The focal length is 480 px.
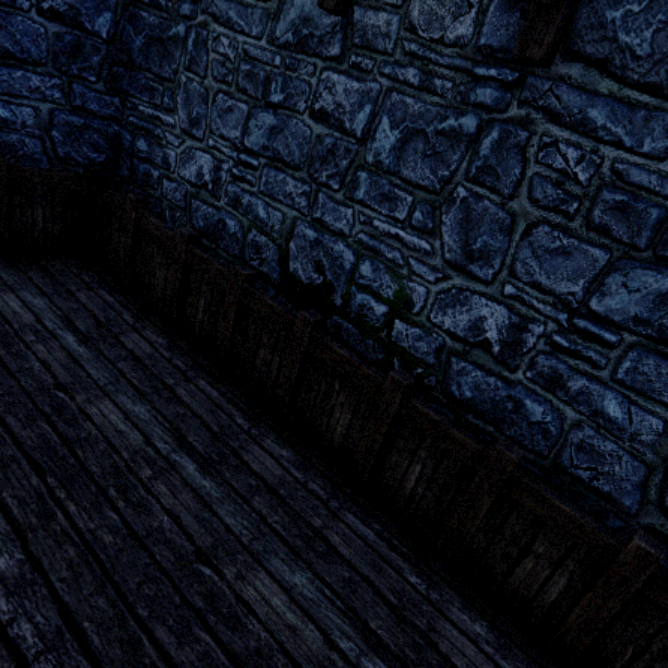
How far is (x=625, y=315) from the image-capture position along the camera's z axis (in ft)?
9.16

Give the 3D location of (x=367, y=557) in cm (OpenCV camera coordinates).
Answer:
(24, 159, 323)

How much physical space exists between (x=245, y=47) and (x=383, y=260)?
2.46 m

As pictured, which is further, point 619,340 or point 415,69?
point 415,69

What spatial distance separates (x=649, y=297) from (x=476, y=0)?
7.19ft

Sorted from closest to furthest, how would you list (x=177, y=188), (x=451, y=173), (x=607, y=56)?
(x=607, y=56) → (x=451, y=173) → (x=177, y=188)

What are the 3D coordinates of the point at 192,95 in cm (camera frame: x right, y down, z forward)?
(-141, -240, 534)

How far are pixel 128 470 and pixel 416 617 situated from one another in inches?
86.7

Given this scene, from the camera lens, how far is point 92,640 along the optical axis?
2308 mm

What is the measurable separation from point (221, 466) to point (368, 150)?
271cm

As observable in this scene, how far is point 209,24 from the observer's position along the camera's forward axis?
5048 mm

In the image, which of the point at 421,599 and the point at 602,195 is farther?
the point at 421,599

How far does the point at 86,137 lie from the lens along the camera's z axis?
5.96 m

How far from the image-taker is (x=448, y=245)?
139 inches

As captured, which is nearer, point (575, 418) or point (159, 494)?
point (575, 418)

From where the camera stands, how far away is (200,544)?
2983mm

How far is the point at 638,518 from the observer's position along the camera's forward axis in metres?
2.80

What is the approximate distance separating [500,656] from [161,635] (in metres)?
2.04

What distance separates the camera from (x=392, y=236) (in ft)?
12.7

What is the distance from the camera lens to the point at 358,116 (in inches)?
157

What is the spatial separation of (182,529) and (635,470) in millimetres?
2907

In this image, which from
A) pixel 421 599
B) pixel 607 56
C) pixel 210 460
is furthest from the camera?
pixel 210 460

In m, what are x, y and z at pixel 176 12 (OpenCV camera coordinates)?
(-1.56, -3.19, 5.37)
